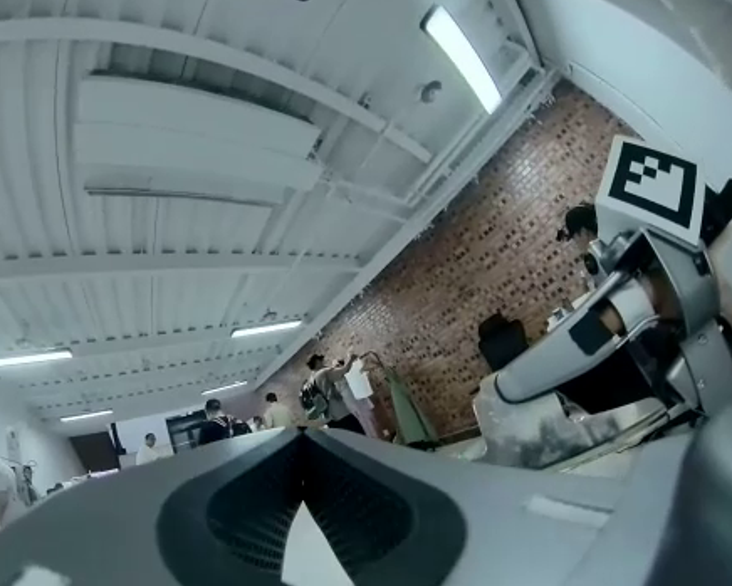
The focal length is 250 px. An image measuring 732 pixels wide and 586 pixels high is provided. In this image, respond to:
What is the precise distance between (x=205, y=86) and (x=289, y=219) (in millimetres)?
1445

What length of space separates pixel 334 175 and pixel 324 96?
0.826 m

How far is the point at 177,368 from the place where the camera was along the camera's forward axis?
326.4cm

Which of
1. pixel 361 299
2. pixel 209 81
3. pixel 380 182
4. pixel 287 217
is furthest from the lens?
pixel 361 299

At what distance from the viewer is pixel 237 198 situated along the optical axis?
165.0 centimetres

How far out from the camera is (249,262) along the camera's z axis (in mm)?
2452

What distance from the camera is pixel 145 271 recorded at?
1.674 metres

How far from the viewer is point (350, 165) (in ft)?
7.667

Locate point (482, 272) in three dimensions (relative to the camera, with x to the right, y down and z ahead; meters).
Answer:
(1.323, -0.228, 2.876)

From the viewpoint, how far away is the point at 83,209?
985 mm

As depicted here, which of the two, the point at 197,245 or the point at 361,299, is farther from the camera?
the point at 361,299

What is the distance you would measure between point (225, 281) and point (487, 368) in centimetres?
315.4

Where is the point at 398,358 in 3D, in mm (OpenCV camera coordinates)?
(473, 908, 3543)

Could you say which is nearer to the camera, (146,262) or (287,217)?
(146,262)

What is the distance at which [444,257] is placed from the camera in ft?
10.207

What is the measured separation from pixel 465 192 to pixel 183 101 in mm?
2876

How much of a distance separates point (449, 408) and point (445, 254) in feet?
6.362

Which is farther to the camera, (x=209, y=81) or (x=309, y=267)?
(x=309, y=267)

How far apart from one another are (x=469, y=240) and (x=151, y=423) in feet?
20.426

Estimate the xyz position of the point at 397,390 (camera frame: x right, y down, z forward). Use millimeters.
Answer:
(416, 1205, 3100)

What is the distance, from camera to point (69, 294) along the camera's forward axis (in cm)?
124.0

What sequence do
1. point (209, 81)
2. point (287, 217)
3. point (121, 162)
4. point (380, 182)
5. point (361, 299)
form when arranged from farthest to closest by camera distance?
1. point (361, 299)
2. point (380, 182)
3. point (287, 217)
4. point (209, 81)
5. point (121, 162)

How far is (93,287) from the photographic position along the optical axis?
4.570 feet
